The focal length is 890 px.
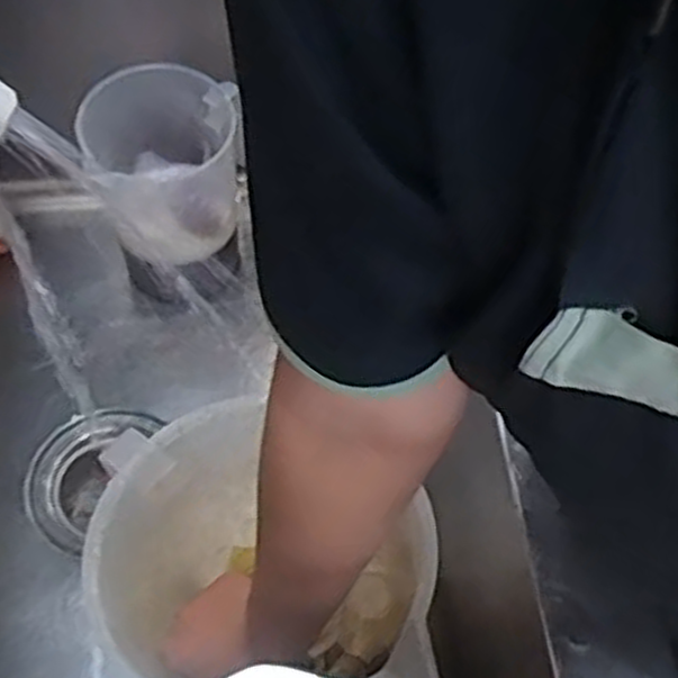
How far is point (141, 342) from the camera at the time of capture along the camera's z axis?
0.883 meters

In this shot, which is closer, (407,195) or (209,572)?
(407,195)

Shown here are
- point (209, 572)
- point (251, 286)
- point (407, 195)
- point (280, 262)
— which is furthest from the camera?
point (251, 286)

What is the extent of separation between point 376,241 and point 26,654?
23.41 inches

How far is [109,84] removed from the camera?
78.9 centimetres

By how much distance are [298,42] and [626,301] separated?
103 millimetres

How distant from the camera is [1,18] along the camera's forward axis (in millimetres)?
802

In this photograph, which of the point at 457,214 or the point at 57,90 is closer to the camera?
the point at 457,214

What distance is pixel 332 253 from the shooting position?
295 mm

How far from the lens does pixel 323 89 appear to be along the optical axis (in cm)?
23.0

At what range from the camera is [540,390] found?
0.817 feet

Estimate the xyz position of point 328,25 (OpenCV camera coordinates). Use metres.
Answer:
(-0.002, -0.073, 0.214)

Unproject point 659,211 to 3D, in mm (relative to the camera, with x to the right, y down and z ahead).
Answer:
(72, -29, 201)

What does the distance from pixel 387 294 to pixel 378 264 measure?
1.3 centimetres

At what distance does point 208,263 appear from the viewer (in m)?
0.900

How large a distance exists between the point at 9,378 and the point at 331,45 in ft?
2.397

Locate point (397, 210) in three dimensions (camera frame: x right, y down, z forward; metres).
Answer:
(0.017, -0.036, 0.256)

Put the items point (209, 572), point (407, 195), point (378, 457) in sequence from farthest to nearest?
point (209, 572)
point (378, 457)
point (407, 195)

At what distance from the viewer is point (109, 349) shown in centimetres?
86.7

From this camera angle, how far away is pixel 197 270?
0.894 m

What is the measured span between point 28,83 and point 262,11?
2.240 feet

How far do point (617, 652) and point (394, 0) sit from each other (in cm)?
35.4

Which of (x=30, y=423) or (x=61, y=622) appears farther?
(x=30, y=423)
